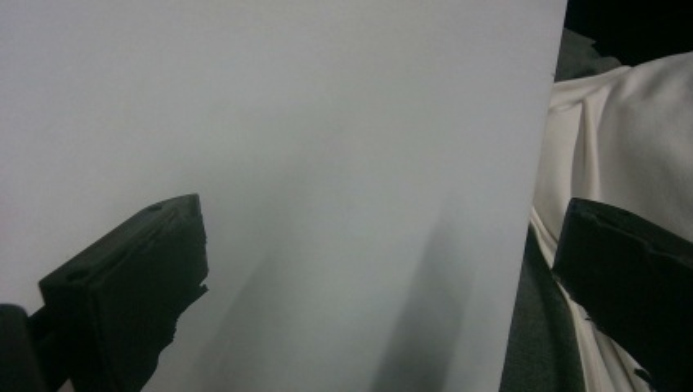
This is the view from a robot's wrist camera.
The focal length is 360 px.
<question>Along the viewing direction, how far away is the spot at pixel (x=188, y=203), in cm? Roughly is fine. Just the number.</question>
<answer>8</answer>
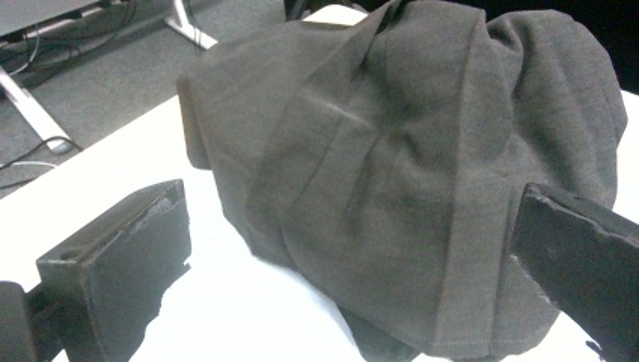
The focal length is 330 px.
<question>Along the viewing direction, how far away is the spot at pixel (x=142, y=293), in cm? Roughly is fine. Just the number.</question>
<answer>7</answer>
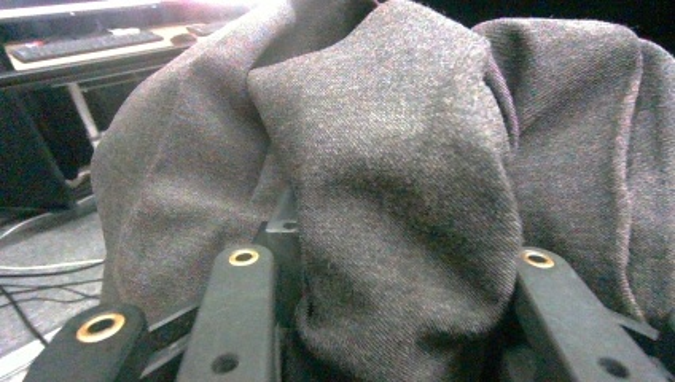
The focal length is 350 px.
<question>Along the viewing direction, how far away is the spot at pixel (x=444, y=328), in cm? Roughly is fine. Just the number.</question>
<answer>7</answer>
